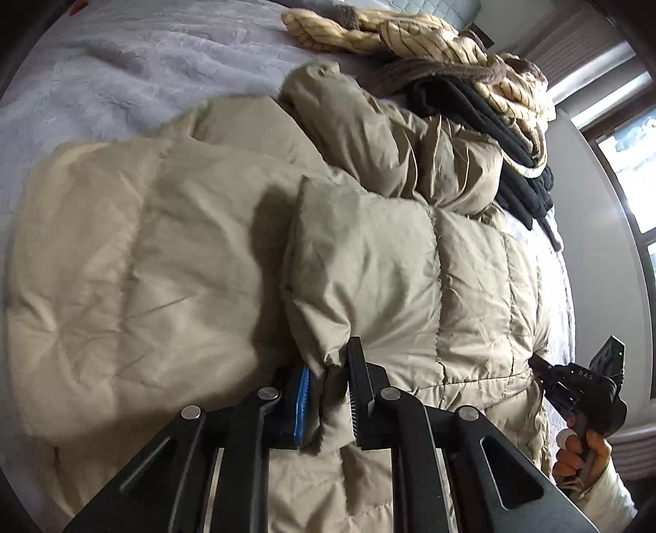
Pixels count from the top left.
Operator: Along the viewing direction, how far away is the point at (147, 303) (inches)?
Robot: 3.3 inches
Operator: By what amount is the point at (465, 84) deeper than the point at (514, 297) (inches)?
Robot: 3.2 inches
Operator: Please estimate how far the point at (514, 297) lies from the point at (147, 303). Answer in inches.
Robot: 9.9 inches
